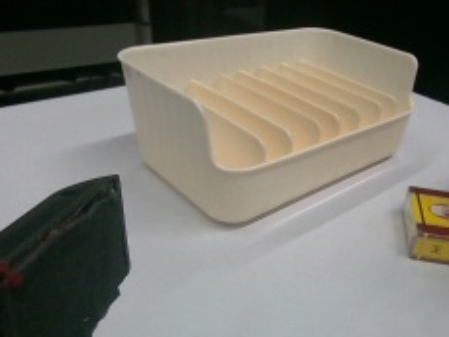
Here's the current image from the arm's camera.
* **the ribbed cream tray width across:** 241 mm
